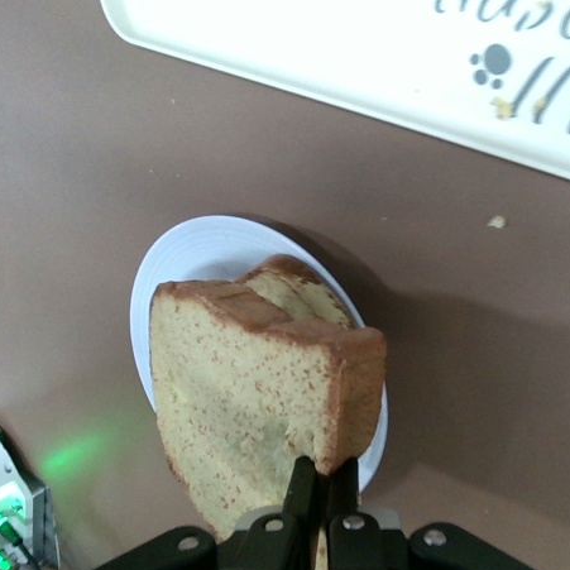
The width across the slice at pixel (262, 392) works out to 11.0 cm.
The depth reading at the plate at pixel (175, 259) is 33.3 cm.
